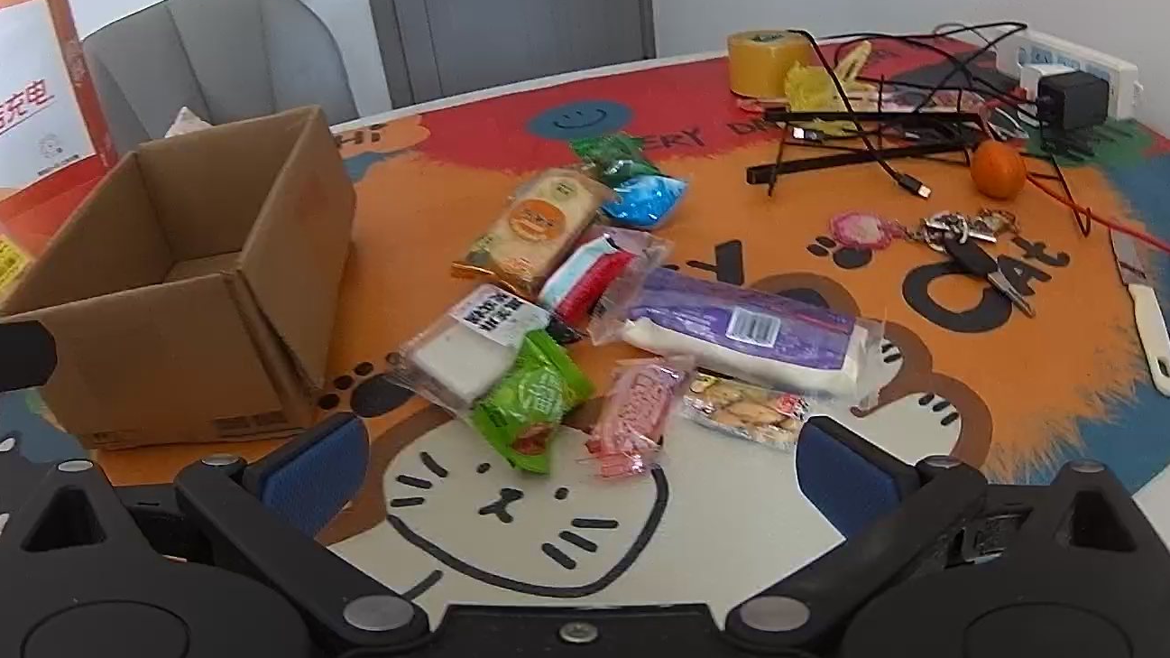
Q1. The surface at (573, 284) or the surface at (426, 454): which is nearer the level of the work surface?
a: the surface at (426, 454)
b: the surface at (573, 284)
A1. a

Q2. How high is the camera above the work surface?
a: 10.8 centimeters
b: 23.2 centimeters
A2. b

